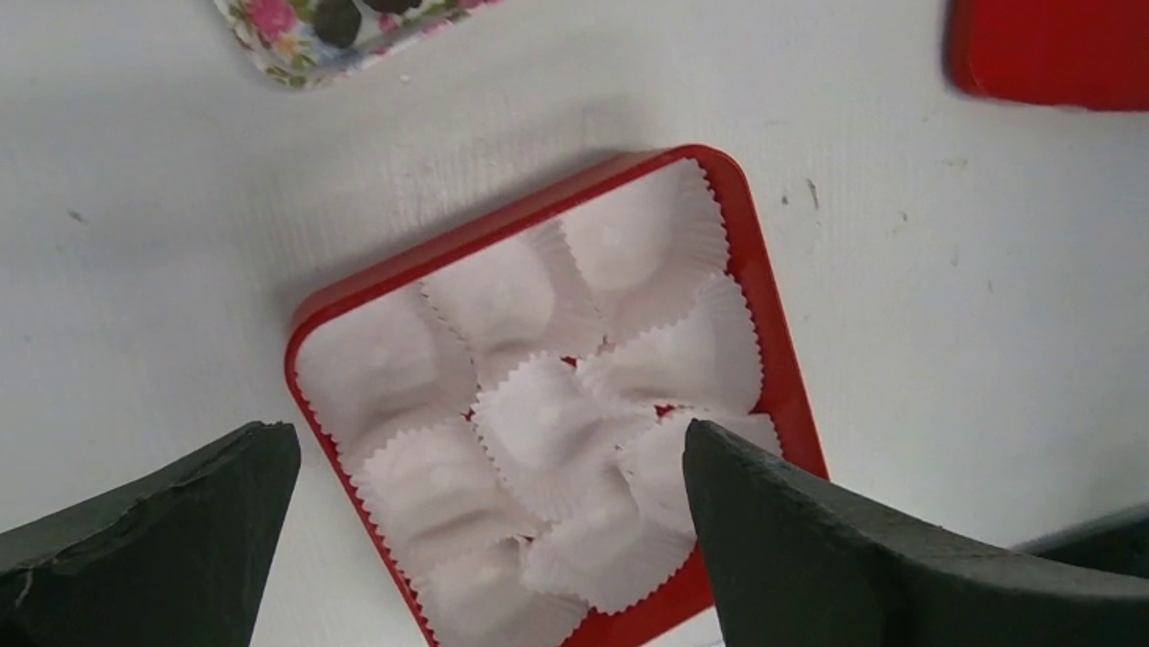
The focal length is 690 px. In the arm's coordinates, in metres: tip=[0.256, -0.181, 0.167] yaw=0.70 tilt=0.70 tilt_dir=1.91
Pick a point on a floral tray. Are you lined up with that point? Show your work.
Floral tray: pixel (271, 0)
Where the gripper would land, going straight down: (391, 318)
Error right in the picture: about -0.041 m
Error up in the picture: about 0.121 m
Picture right, in the arm's axes = (cos(yaw), sin(yaw)) = (cos(0.70), sin(0.70)) = (0.765, 0.644)
Picture up, in the arm's axes = (-sin(yaw), cos(yaw)) = (-0.644, 0.765)
Move = error right * picture right + error up * picture up = -0.041 * (0.765, 0.644) + 0.121 * (-0.644, 0.765) = (-0.109, 0.066) m
Target = tip + move = (0.256, -0.181) + (-0.109, 0.066) = (0.147, -0.115) m
Distance to move = sqrt((-0.109)^2 + 0.066^2) = 0.127 m
Lined up (within 0.02 m)? 0.127 >= 0.02, so no
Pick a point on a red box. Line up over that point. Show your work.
Red box: pixel (608, 635)
Where the gripper would land, going straight down: (391, 318)
Error right in the picture: about 0.086 m
Error up in the picture: about -0.140 m
Picture right, in the arm's axes = (cos(yaw), sin(yaw)) = (cos(0.70), sin(0.70)) = (0.765, 0.644)
Picture up, in the arm's axes = (-sin(yaw), cos(yaw)) = (-0.644, 0.765)
Move = error right * picture right + error up * picture up = 0.086 * (0.765, 0.644) + (-0.140) * (-0.644, 0.765) = (0.156, -0.052) m
Target = tip + move = (0.256, -0.181) + (0.156, -0.052) = (0.412, -0.233) m
Distance to move = sqrt(0.156^2 + (-0.052)^2) = 0.164 m
Lined up to begin with (within 0.02 m)? 0.164 >= 0.02, so no
